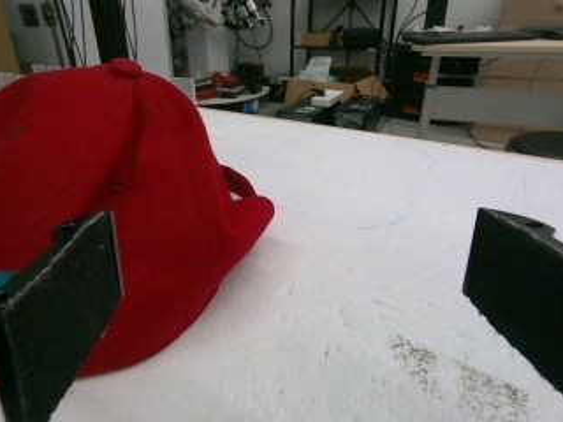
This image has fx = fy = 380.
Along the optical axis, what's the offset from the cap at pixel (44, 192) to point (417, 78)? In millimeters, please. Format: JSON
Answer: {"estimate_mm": 2465}
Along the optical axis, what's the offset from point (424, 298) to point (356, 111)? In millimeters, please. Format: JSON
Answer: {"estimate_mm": 1573}
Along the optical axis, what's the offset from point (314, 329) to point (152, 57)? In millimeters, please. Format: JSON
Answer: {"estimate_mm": 2188}
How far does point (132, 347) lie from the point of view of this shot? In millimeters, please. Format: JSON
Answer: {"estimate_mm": 155}
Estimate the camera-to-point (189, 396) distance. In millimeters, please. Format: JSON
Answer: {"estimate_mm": 145}
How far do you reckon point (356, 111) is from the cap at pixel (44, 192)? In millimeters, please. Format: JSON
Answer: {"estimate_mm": 1736}
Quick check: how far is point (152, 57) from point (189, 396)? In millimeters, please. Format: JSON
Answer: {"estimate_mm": 2579}
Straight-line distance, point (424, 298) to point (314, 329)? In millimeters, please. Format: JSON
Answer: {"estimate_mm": 62}
